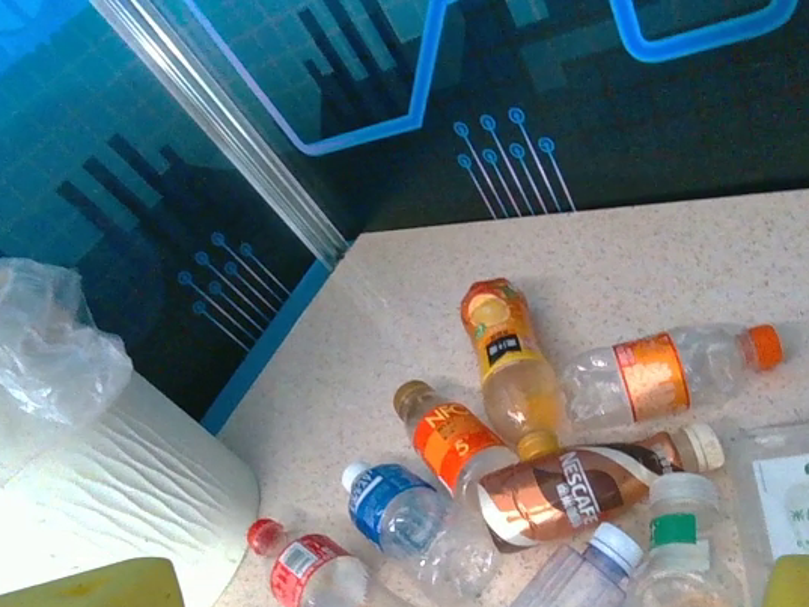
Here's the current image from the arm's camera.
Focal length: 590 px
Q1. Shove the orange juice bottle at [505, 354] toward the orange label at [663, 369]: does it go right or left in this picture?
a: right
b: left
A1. a

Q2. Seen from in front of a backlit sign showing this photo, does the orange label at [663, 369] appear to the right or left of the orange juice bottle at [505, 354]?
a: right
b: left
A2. a

